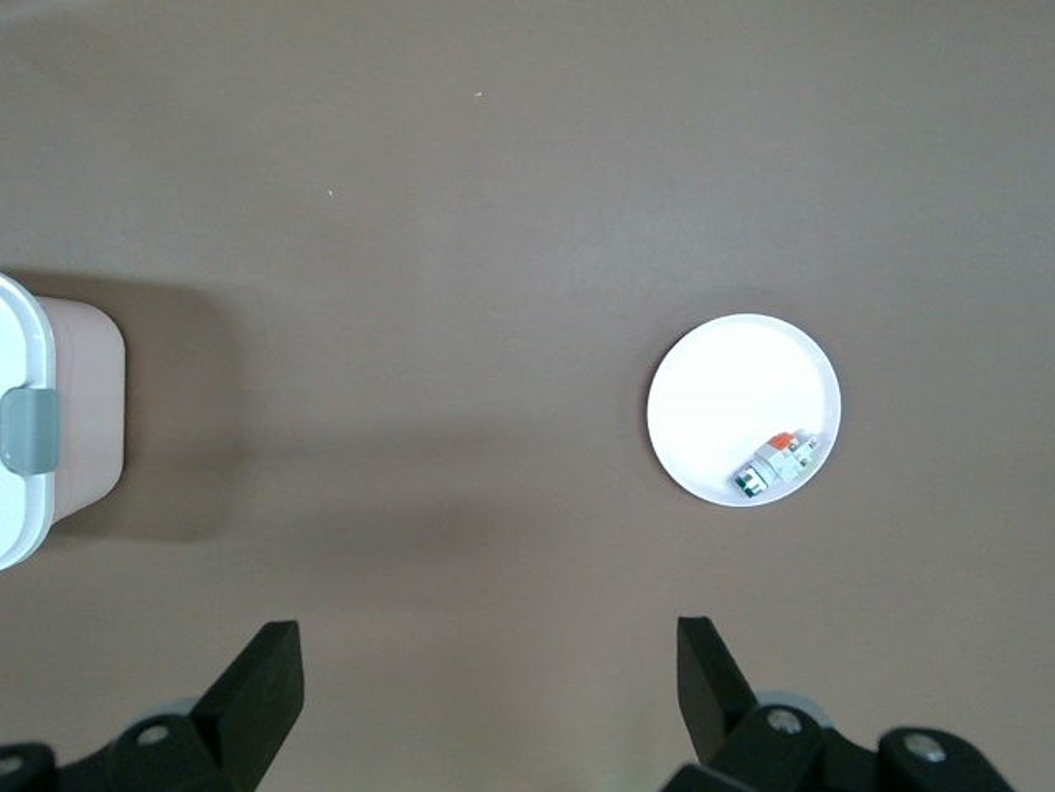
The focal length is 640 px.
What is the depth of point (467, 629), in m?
0.649
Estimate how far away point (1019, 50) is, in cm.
58.3
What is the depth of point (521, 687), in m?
0.655
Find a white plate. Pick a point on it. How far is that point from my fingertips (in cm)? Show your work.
Where the fingertips would meet: pixel (489, 630), depth ≈ 16.4 cm
White plate: pixel (745, 380), depth ≈ 61.4 cm
Forward = object depth − fingertip depth = 61.4 − 16.4 = 45.0 cm
Right of the fingertips ≈ 21.8 cm
Down from the fingertips ≈ -7.7 cm
Straight-line distance = √(forward² + right² + down²) = √(45.0² + 21.8² + (-7.7)²) = 50.6 cm
